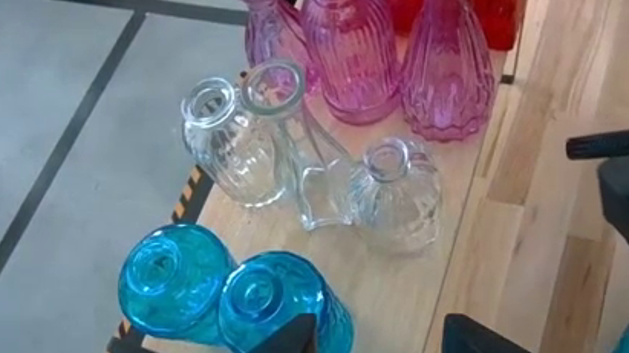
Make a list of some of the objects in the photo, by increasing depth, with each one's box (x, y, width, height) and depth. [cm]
1. blue glass vase: [118, 225, 118, 120], 27.5 cm
2. clear glass vase: [350, 138, 91, 116], 30.2 cm
3. clear glass vase: [181, 78, 110, 130], 31.5 cm
4. clear glass vase: [240, 60, 114, 171], 35.2 cm

